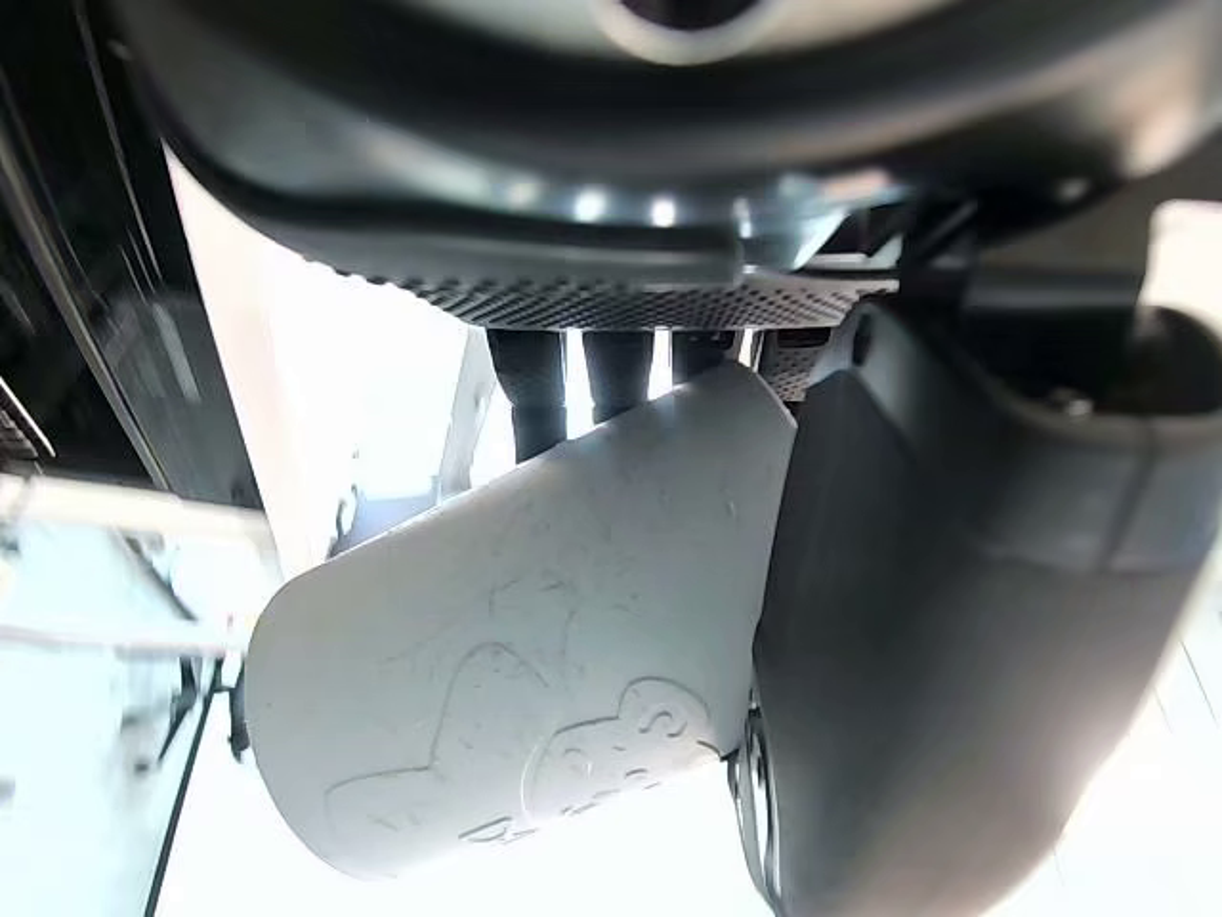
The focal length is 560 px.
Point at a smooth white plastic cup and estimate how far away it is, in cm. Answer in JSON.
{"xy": [524, 658], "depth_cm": 8.1}
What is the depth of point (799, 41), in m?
0.037
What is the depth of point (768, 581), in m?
0.069
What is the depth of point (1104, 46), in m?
0.035
